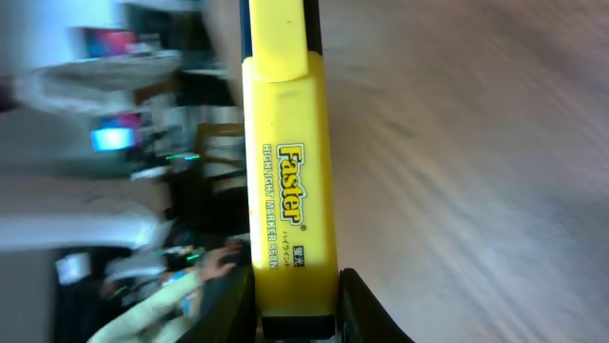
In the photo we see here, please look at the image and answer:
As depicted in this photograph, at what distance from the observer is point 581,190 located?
0.142 meters

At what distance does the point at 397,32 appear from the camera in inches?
9.20

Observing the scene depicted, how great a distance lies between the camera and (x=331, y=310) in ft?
0.272

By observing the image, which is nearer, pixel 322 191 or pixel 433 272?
pixel 322 191

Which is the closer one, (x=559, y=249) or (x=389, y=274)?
(x=559, y=249)

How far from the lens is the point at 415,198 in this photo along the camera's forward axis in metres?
0.234

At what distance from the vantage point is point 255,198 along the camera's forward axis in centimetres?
8.5

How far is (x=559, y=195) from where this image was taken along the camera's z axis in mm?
150

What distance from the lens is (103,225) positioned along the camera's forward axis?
288 mm

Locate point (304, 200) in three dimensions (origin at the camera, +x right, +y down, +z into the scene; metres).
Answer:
(0.001, 0.008, 0.083)

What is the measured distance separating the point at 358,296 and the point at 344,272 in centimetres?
1.5

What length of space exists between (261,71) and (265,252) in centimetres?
4.9

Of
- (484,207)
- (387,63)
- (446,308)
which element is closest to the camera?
(484,207)

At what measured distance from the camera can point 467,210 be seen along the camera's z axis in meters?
0.195

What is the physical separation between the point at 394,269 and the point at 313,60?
223mm

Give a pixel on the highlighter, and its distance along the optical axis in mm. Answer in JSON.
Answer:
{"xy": [284, 181], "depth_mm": 84}

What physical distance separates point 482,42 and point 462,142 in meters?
0.059

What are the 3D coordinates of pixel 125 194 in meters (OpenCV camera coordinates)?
(-0.175, 0.025, 0.303)
